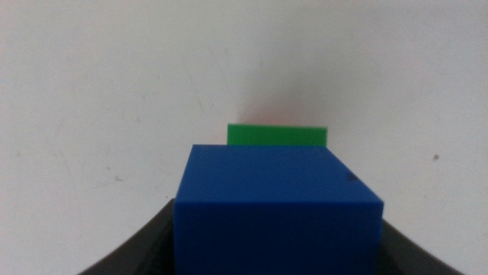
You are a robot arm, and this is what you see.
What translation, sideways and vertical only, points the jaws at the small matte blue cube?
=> 0.4 cm to the right, then 1.5 cm up
